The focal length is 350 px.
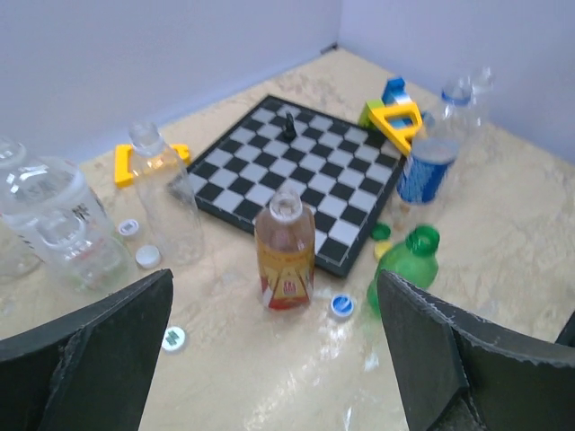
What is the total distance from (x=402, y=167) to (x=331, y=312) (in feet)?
0.957

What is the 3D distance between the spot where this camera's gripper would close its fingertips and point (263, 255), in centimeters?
21.4

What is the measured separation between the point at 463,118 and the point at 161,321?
0.383 meters

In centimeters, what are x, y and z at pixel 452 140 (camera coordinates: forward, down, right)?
(40.9, -9.1, 18.7)

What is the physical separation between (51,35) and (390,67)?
2.293 ft

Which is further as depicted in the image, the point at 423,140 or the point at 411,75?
the point at 411,75

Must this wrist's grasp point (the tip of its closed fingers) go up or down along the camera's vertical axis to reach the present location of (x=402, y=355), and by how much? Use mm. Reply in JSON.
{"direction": "down", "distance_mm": 21}

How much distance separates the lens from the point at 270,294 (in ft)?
1.361

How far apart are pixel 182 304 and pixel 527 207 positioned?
561mm

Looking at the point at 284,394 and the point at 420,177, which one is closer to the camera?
the point at 284,394

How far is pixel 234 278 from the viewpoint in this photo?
47.8 centimetres

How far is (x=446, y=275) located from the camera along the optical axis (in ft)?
1.608

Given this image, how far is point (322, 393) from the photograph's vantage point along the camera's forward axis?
39.1 cm

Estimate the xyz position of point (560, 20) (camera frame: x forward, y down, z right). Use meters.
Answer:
(0.578, -0.329, 0.444)

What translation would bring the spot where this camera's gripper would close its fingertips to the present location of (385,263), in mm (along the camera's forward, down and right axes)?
(228, 24, 108)

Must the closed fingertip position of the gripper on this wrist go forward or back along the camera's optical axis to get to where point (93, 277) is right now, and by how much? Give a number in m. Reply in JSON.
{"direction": "forward", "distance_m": 0.164}

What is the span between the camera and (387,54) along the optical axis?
2.789 feet

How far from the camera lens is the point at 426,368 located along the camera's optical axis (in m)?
0.095

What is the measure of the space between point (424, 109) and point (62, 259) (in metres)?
0.706

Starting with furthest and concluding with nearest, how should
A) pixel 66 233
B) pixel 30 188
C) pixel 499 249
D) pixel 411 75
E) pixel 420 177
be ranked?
pixel 411 75 → pixel 499 249 → pixel 420 177 → pixel 30 188 → pixel 66 233

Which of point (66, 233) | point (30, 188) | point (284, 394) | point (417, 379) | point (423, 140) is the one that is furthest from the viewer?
point (423, 140)

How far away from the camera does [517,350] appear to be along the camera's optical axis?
66 mm

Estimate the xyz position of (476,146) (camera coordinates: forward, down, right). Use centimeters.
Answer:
(67.2, -13.8, 35.4)

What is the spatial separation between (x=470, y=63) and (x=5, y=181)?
2.615 feet

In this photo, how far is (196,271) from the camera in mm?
483

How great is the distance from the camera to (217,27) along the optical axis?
2.218 feet
